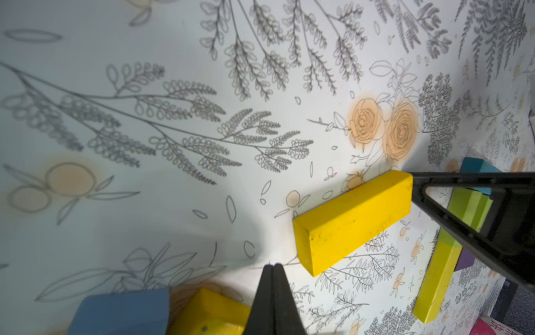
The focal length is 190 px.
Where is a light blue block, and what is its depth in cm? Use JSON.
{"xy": [134, 313], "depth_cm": 6.9}
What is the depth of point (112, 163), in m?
0.065
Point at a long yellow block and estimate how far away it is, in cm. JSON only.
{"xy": [340, 225], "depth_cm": 10.4}
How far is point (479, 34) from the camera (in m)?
0.157
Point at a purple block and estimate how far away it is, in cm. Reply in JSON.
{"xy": [467, 260], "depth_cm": 22.9}
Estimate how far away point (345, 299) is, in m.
0.150
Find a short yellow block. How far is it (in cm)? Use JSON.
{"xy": [212, 314], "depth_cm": 8.0}
